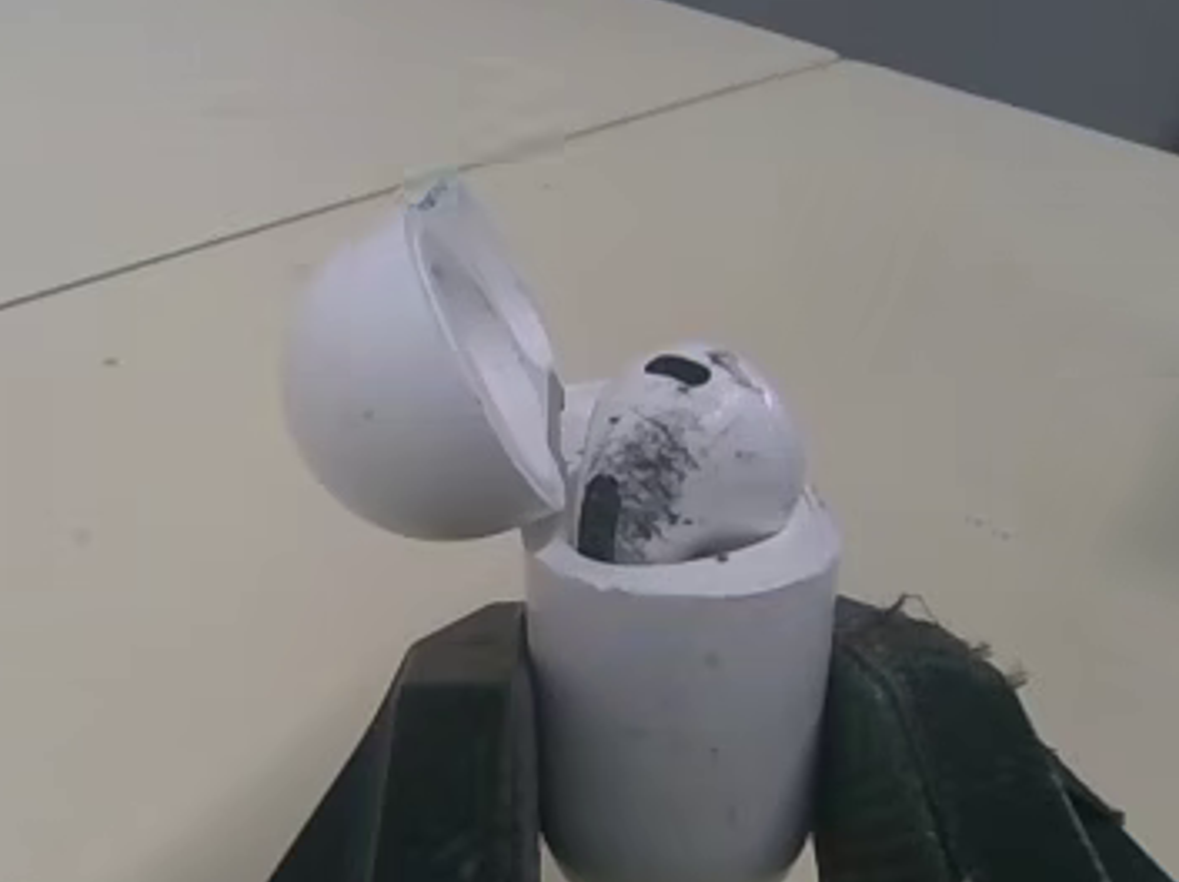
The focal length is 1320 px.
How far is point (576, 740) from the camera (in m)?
0.08
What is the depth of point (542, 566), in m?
0.08
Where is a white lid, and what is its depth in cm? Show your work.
Position in the image: (419, 372)
Edges: (361, 237), (480, 535)
Span in the image = sqrt((480 - 361)^2 + (535 - 237)^2) = 321 px
Physical span ≈ 1.9 cm
Depth = focal length * physical span / span in the image = 1320 * 1.9 / 321 = 7.8 cm
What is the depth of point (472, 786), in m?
0.07
